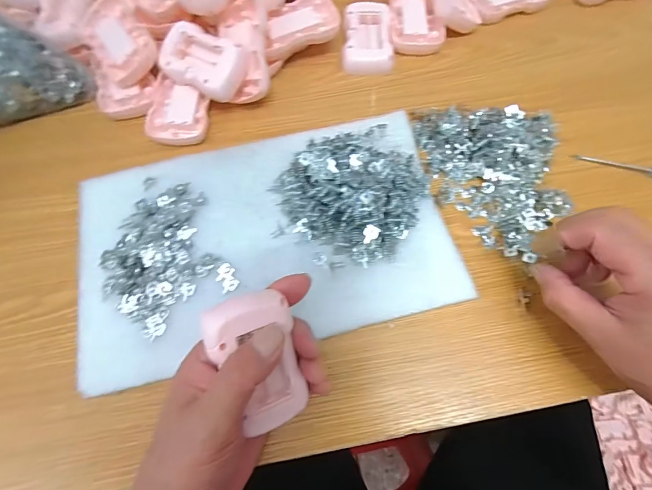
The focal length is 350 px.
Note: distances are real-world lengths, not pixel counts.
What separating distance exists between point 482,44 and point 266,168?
275 millimetres

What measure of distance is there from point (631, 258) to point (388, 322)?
157 millimetres

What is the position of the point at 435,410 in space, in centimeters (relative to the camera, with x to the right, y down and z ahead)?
(8.1, 12.2, 25.9)

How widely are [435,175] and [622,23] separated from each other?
31.4 cm

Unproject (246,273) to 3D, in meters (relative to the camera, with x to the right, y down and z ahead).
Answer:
(-0.065, 0.023, 0.288)

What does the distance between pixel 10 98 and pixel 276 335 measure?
1.143 feet

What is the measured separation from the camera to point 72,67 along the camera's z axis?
337mm

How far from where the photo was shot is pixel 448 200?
0.32 metres

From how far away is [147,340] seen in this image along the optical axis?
271mm

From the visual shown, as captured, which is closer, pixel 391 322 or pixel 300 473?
pixel 391 322

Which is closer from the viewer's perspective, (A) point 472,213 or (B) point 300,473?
(A) point 472,213

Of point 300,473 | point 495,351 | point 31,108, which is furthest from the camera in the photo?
point 300,473

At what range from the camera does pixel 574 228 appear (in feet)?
0.73

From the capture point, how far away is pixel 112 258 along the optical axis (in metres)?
0.29

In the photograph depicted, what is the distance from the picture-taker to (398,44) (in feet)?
1.21

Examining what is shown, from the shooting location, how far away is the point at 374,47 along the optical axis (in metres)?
0.36

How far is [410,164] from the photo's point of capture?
1.016 ft

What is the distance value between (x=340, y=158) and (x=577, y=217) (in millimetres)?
177

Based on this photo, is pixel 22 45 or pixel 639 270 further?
pixel 22 45

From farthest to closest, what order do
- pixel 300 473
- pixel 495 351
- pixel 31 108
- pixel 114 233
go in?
pixel 300 473, pixel 31 108, pixel 114 233, pixel 495 351

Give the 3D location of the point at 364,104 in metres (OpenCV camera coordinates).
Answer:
(0.038, -0.141, 0.354)

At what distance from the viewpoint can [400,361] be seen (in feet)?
0.89

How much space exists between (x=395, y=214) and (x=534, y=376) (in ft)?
0.54
